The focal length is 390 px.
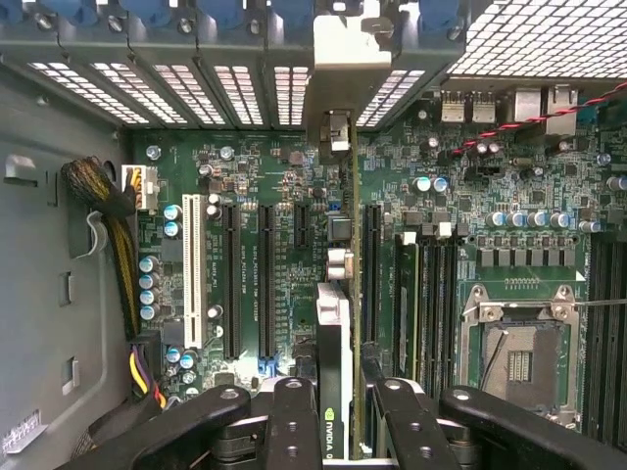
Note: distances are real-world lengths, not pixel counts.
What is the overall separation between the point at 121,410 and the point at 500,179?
238 mm

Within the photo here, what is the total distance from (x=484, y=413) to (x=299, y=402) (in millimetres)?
45

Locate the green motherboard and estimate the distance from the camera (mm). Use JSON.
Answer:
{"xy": [470, 176], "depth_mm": 226}

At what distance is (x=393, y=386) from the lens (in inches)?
4.24

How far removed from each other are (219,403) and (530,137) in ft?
0.704

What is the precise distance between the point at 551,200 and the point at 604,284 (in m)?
0.064

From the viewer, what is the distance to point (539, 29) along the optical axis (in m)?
0.146

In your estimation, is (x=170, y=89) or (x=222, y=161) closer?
(x=170, y=89)

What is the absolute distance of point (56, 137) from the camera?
0.158m

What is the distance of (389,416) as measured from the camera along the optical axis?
89 mm

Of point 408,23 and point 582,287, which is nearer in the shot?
point 408,23

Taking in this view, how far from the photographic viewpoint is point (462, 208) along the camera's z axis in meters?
0.233

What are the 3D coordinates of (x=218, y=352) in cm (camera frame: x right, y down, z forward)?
(-5.6, 6.7, 22.9)

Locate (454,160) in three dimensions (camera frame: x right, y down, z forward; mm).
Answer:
(80, -45, 217)

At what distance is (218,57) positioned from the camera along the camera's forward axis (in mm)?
122

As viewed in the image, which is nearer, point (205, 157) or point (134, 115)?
point (134, 115)

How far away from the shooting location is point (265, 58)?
124 millimetres

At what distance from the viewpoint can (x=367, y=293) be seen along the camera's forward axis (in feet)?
0.751
